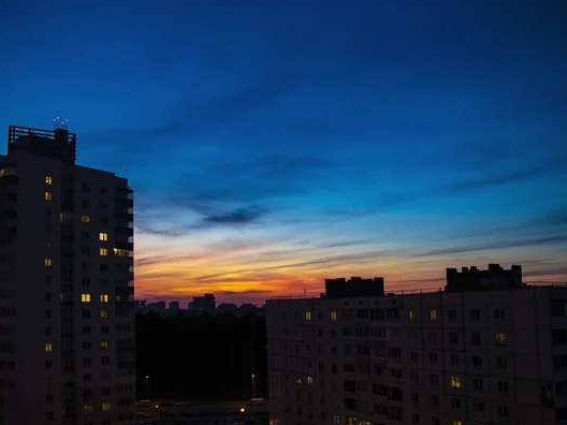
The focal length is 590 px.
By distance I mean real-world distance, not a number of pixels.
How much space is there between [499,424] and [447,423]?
718cm

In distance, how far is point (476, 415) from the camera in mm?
65438

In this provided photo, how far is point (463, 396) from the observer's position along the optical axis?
67.0 metres

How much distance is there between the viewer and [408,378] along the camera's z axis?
2920 inches

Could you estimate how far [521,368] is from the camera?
61.4 m

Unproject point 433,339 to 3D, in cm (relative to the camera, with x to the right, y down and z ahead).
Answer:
(1833, 1555, 7155)

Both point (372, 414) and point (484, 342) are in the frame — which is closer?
point (484, 342)

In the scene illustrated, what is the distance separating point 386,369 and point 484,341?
54.6 ft

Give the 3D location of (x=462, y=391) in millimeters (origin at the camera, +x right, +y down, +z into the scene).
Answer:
(20535, 20510, 67185)

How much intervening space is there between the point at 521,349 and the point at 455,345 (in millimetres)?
8661

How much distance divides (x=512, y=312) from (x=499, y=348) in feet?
14.0

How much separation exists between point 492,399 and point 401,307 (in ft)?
54.6

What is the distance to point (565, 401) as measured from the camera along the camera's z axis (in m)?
58.8

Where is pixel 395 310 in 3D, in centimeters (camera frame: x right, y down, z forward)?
(1485, 1298, 7729)

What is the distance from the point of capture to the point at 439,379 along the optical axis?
7012 centimetres

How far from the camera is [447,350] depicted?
6962 cm

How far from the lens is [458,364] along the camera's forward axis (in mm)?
68060

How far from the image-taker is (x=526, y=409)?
6042 centimetres

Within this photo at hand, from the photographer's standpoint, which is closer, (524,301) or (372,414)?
(524,301)

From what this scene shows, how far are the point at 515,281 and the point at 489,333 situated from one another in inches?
471

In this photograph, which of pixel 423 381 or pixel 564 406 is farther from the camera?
pixel 423 381
